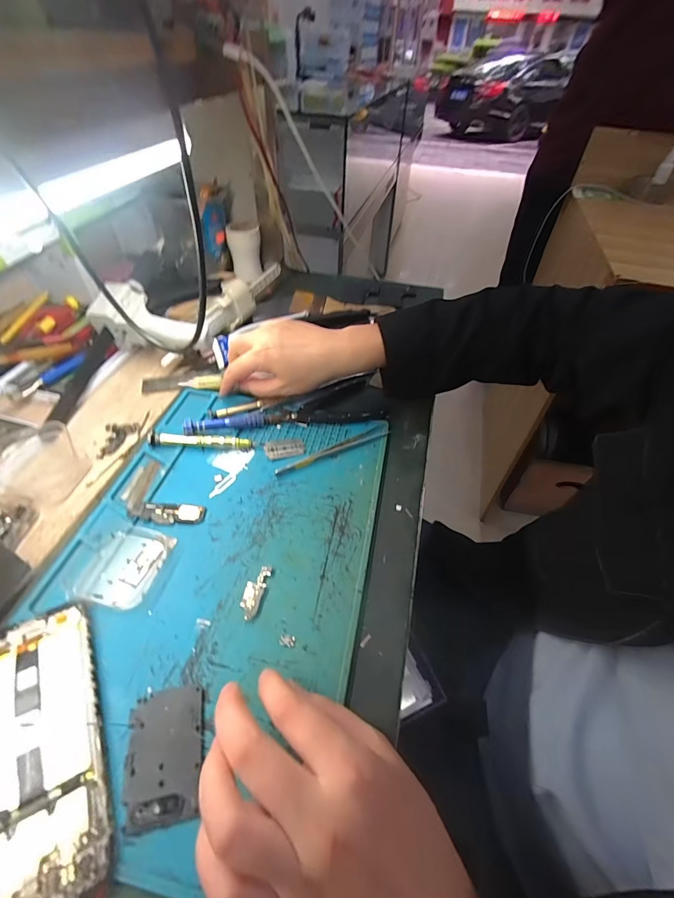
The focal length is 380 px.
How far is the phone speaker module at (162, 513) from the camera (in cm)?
35.0
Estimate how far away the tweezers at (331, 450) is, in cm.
40.8
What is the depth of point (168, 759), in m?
0.234
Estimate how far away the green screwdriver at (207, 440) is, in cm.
40.9
